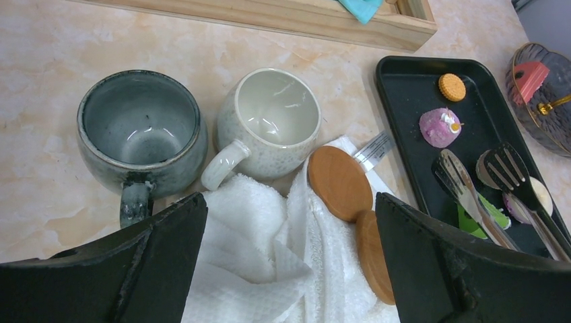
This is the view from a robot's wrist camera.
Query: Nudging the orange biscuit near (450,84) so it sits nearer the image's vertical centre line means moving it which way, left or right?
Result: left
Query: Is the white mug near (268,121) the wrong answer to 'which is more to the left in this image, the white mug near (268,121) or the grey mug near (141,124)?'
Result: yes
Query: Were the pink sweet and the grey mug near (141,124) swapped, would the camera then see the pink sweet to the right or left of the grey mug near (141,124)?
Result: left
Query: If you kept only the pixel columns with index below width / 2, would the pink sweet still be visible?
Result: no
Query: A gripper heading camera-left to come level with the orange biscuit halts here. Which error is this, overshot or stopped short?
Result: overshot
